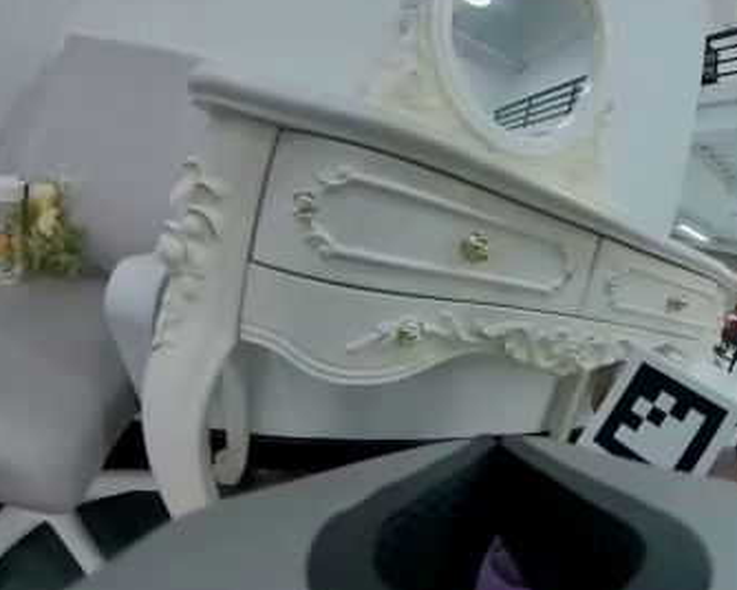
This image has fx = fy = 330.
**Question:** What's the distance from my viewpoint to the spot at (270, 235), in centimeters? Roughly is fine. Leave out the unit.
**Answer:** 31

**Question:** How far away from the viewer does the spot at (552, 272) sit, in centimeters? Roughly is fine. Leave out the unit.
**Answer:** 37

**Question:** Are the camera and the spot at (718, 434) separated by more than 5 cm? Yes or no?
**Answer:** Yes.

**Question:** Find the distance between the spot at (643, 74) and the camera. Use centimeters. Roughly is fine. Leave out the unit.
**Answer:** 65

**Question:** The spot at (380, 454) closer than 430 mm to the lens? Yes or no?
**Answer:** No.

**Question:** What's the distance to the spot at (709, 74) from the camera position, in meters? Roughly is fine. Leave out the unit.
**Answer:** 1.67

